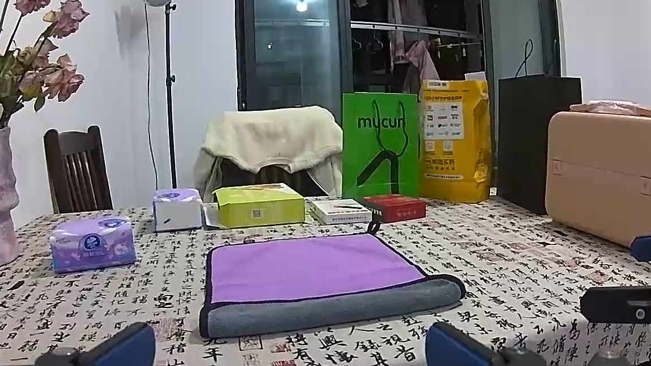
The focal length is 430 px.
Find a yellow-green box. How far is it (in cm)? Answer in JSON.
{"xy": [260, 204], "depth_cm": 83.7}
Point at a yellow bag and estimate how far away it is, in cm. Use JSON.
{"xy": [453, 150], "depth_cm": 99.0}
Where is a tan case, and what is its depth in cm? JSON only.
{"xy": [618, 178], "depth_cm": 57.5}
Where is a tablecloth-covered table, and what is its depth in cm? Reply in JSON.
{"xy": [10, 315], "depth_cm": 44.6}
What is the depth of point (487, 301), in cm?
46.4
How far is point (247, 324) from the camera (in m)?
0.418
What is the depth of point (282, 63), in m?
2.412
